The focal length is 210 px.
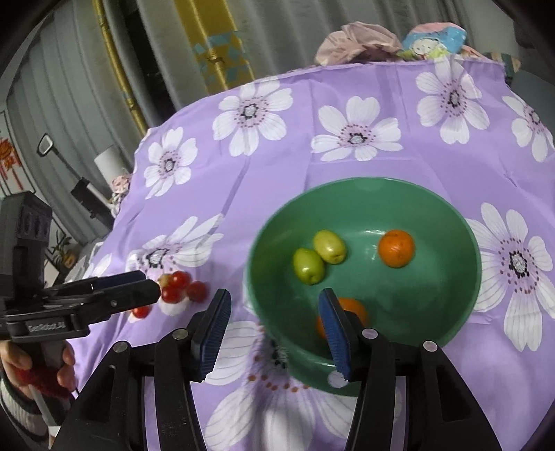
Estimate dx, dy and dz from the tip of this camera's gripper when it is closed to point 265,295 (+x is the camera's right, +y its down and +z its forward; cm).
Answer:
(-1.0, 1.3, 5.2)

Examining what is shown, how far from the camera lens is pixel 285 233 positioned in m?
0.237

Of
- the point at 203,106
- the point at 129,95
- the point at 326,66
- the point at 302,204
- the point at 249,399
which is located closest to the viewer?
the point at 249,399

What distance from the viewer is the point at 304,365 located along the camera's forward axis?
4.32 inches

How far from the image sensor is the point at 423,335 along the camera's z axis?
0.482 feet

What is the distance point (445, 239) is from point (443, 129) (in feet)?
1.468

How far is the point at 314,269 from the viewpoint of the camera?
0.227 meters

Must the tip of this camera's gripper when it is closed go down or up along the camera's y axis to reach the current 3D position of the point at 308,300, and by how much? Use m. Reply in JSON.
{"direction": "down", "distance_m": 0.031}

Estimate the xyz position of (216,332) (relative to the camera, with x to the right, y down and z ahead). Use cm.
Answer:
(-2.6, 4.1, 8.3)

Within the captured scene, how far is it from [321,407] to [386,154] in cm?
46.7

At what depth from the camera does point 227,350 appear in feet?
0.655

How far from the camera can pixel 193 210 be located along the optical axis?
45.8 cm

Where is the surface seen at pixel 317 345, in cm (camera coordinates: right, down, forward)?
(3.8, 9.9, 17.7)

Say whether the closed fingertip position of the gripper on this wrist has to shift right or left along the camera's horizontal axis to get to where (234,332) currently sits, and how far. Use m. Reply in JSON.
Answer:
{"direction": "left", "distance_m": 0.046}

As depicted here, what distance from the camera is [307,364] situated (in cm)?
10.8

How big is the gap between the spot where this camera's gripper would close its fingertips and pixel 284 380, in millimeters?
98

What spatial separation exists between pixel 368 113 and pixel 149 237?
0.629m

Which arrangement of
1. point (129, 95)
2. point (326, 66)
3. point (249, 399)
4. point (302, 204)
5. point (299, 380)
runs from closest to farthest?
point (299, 380)
point (249, 399)
point (302, 204)
point (326, 66)
point (129, 95)

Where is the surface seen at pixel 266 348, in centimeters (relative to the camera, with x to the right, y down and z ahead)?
(-0.9, 9.6, 16.9)

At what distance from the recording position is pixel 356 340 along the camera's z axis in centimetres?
7.2

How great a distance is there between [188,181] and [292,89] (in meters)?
0.407

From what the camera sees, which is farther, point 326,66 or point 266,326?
point 326,66

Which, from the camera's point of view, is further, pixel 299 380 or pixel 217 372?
pixel 217 372

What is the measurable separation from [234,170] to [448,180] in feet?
1.629

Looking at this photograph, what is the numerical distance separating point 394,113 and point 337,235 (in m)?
0.445

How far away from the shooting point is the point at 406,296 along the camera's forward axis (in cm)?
18.7

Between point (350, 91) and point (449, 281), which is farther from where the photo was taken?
point (350, 91)
